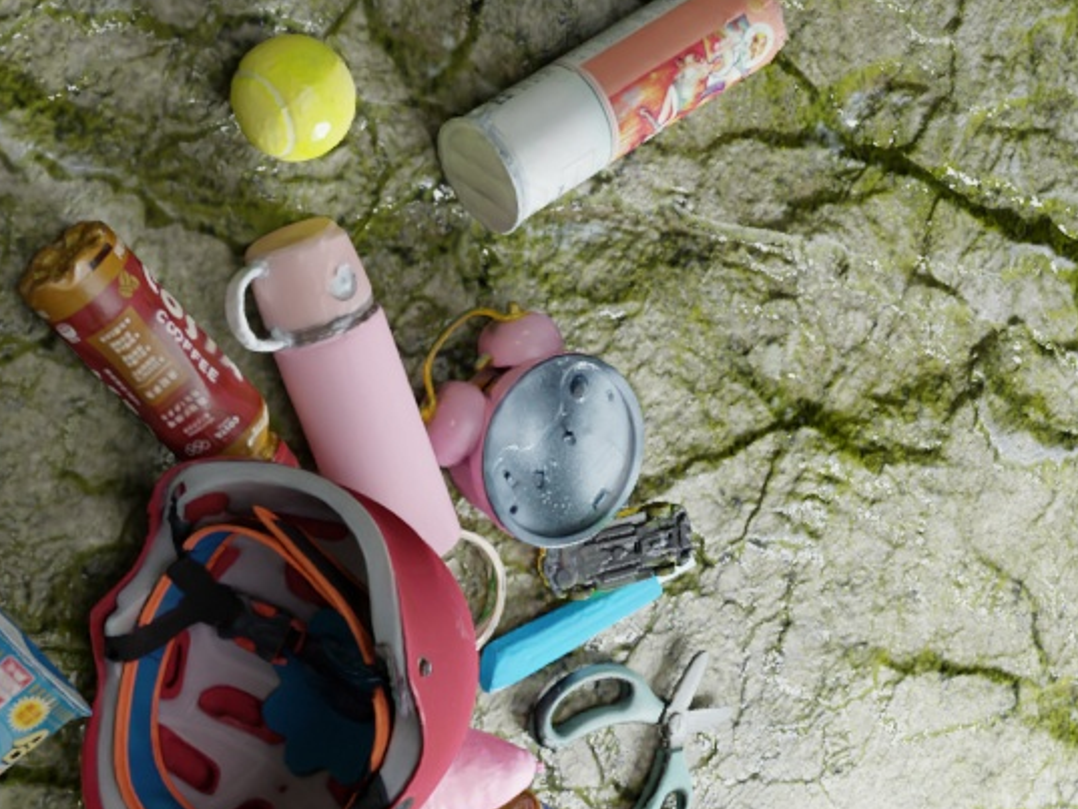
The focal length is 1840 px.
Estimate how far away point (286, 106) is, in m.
0.936
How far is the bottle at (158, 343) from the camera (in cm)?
97.2
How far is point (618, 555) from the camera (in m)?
1.157
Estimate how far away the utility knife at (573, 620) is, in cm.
118.5
